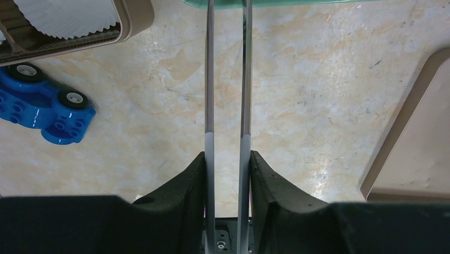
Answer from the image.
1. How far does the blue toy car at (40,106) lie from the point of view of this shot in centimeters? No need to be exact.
22
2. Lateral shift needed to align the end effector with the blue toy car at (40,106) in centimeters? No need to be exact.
18 to the left
